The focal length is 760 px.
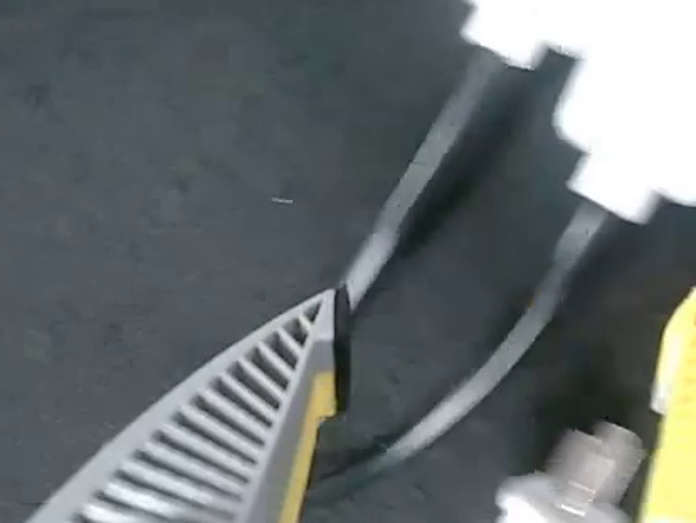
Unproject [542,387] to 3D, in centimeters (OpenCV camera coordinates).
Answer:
(3.6, 2.3, 14.4)

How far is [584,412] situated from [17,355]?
0.121 m

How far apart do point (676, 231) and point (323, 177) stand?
0.067 meters

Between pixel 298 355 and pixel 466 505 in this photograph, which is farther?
pixel 466 505

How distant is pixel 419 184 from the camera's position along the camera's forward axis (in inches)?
5.82

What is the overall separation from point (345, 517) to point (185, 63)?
3.85 inches

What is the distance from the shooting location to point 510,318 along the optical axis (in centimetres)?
14.5

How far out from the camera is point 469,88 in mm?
144

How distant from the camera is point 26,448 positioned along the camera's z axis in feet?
0.577

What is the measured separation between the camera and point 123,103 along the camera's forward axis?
0.537 ft

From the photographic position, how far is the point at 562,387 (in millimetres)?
143

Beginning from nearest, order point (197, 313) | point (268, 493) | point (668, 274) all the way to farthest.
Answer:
1. point (268, 493)
2. point (668, 274)
3. point (197, 313)

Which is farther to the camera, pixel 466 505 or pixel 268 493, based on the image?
pixel 466 505

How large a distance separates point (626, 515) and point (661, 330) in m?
0.034

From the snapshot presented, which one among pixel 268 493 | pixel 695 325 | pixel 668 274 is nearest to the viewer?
pixel 268 493

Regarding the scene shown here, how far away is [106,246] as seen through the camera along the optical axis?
0.548ft

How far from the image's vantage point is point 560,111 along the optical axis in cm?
14.0

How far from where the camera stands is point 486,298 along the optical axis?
0.146m

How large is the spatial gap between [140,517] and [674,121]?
0.096 meters

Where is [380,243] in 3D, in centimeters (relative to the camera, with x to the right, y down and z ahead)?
(0.6, -0.4, 15.0)

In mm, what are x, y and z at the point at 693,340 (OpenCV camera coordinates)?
(52, 12, 114)

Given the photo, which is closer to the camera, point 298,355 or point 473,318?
point 298,355
